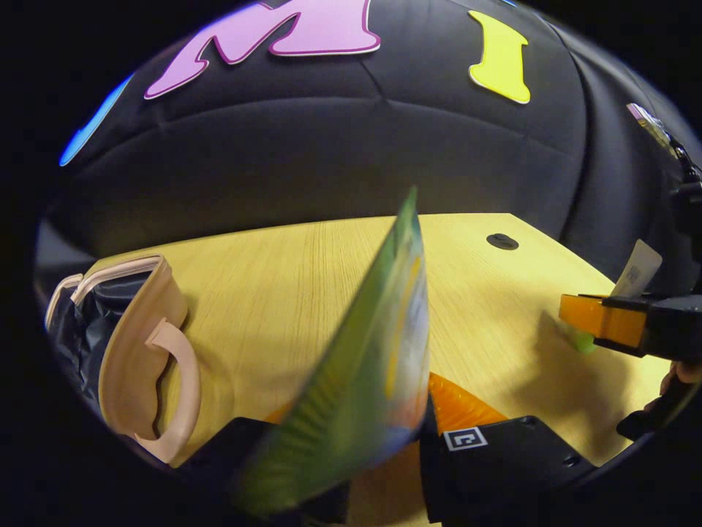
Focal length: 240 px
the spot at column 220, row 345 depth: 18 cm.
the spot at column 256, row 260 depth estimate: 30 cm.
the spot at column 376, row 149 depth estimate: 30 cm.
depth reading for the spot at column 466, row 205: 39 cm.
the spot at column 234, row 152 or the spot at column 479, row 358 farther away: The spot at column 234, row 152.
